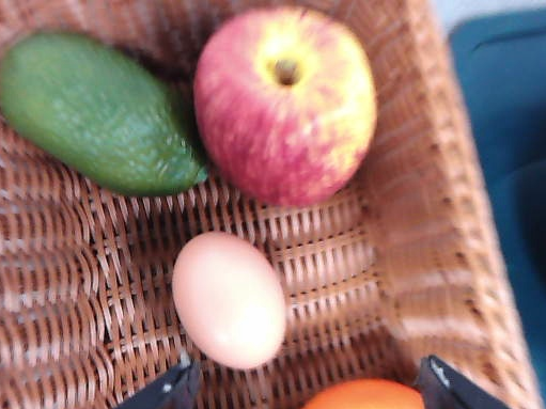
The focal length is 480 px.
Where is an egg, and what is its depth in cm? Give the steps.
Pixel: (228, 293)
Opposite edges: (194, 238), (264, 361)
Apparent span = sqrt((264 - 194)**2 + (361 - 238)**2) = 142 px
Actual span ~ 5.7 cm
Depth = focal length * actual span / apparent span = 480 * 5.7 / 142 = 19.3 cm
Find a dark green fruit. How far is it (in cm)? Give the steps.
Pixel: (73, 95)
Opposite edges: (73, 166), (138, 65)
Apparent span = sqrt((138 - 73)**2 + (166 - 65)**2) = 120 px
Actual span ~ 4.6 cm
Depth = focal length * actual span / apparent span = 480 * 4.6 / 120 = 18.4 cm
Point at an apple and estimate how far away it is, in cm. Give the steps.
Pixel: (284, 96)
Opposite edges: (197, 112), (375, 101)
Apparent span = sqrt((375 - 197)**2 + (112 - 101)**2) = 178 px
Actual span ~ 6.5 cm
Depth = focal length * actual span / apparent span = 480 * 6.5 / 178 = 17.5 cm
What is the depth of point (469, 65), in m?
0.255
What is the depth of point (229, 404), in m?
0.228
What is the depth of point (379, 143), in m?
0.222
